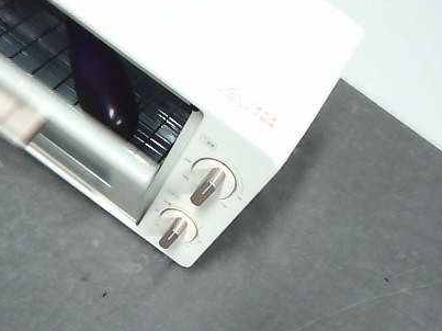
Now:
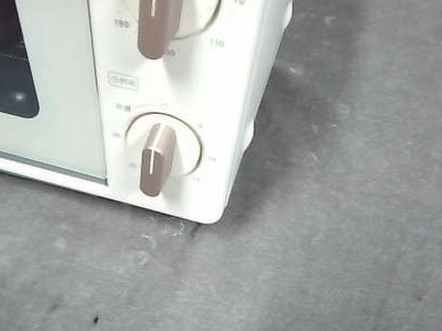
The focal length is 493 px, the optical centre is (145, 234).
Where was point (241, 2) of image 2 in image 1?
[239, 199]
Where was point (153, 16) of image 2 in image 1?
[202, 193]
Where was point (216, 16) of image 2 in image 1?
[227, 198]
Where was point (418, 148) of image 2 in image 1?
[308, 258]
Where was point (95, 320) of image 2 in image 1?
[104, 294]
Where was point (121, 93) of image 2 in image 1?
[169, 197]
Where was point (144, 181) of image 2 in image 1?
[162, 240]
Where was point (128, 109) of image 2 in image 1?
[169, 204]
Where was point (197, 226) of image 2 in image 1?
[173, 260]
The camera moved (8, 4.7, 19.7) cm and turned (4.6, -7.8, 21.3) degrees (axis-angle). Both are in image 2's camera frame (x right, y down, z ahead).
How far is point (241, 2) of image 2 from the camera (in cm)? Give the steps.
Same point in image 1: (239, 199)
Lens distortion: small
Corrected for the turn = (239, 199) rotated by (-4.6, 7.8, -21.3) degrees = (296, 192)
Parallax in y = 192 − 2 = 190 px
Pixels from centre = 192 − 234 = -42 px
Depth = (focal length × move down − pixels from centre × move ahead) ÷ parallax = (493 × 4.7 − (-42) × 19.7) ÷ 190 = (2317.1 − (-827.4)) ÷ 190 = 3144.5 ÷ 190 = 16.6 cm
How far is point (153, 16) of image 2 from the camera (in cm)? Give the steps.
Same point in image 1: (202, 193)
Lens distortion: small
Corrected for the turn = (202, 193) rotated by (-4.6, 7.8, -21.3) degrees = (257, 201)
Parallax in y = 201 − 16 = 185 px
Pixels from centre = 201 − 234 = -33 px
Depth = (focal length × move down − pixels from centre × move ahead) ÷ parallax = (493 × 4.7 − (-33) × 19.7) ÷ 185 = (2317.1 − (-650.1)) ÷ 185 = 2967.2 ÷ 185 = 16.0 cm
